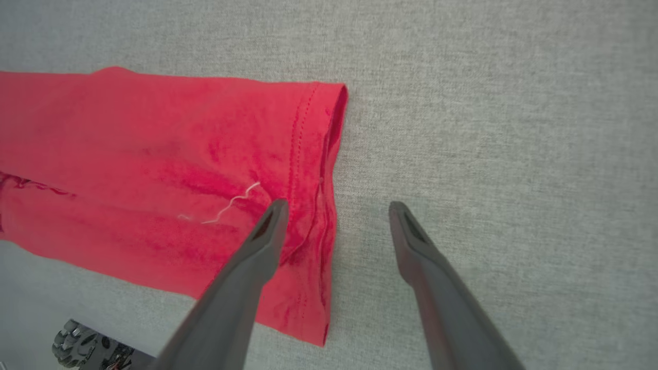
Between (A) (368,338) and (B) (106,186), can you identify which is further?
(B) (106,186)

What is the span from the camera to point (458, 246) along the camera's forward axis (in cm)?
12.6

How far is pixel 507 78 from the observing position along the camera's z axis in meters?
0.119

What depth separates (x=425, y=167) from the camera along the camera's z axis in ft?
0.421

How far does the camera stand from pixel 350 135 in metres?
0.136

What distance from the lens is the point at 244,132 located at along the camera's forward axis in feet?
0.448

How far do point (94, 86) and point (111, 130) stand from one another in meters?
0.036

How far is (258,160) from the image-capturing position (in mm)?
137

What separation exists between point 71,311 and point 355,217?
27.0 cm

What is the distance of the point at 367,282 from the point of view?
13.9cm

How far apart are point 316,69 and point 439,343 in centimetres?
13.4

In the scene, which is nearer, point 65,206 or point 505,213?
point 505,213

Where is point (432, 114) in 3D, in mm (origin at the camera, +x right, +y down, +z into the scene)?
(53, -35, 127)

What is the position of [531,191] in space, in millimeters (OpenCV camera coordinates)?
(97, 4, 118)

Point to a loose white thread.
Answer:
(227,207)

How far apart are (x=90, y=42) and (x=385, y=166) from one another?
240 millimetres

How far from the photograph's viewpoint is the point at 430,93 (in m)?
0.127

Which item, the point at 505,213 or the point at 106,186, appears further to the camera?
the point at 106,186
